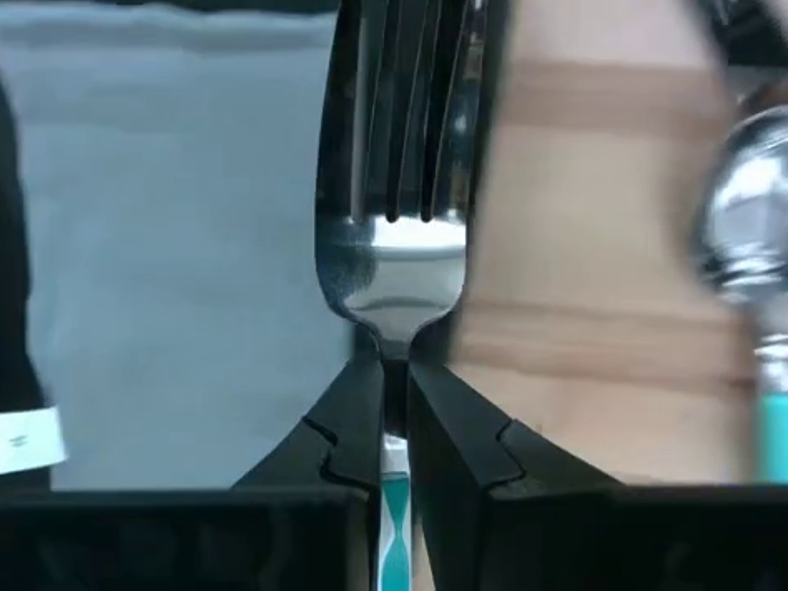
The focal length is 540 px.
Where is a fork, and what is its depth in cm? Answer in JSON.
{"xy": [406, 74], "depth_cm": 10.0}
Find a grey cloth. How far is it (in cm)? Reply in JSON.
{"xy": [187, 335], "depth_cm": 21.2}
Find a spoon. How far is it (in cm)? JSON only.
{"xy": [772, 222], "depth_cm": 15.4}
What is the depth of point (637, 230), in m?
0.17
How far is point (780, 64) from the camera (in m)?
0.15
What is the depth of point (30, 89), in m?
0.20
